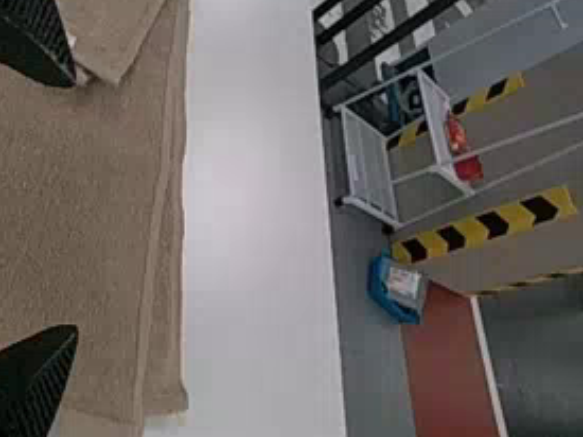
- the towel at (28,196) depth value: 0.28 m
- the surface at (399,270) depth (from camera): 2.10 m
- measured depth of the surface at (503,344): 3.07 m
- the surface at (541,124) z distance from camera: 2.05 m
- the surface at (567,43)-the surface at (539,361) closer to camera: the surface at (567,43)
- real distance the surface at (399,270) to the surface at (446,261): 0.39 m
